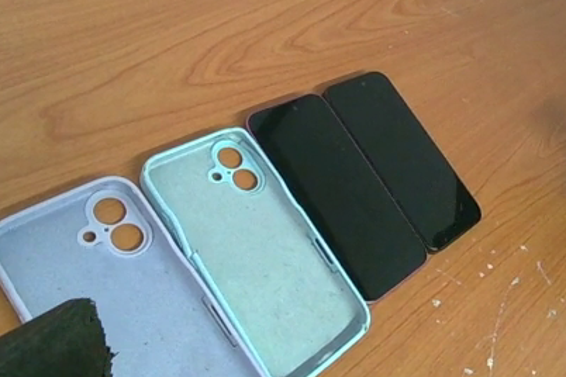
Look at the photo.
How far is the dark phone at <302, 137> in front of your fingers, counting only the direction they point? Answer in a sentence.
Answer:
Moving straight along its axis, the tool tip reaches the level of the dark phone at <302, 137> after 0.270 m.
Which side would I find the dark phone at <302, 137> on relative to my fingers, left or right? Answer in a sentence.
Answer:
From the hand's current position, the dark phone at <302, 137> is to the left.
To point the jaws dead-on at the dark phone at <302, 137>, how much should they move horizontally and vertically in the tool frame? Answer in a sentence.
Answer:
In gripper coordinates, pointing the fingers straight at the dark phone at <302, 137> calls for a shift of 0.043 m left and 0.090 m down.
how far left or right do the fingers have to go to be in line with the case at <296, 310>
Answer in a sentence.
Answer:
The arm's lateral step to align the jaws with the case at <296, 310> is 0.039 m left.
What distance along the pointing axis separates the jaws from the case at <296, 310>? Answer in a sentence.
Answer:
Along where the gripper points, the separation between its tips and the case at <296, 310> is 0.170 m.
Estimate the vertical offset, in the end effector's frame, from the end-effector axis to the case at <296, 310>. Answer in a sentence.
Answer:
The gripper's vertical error to the case at <296, 310>, expressed in its own frame, is 0.152 m down.
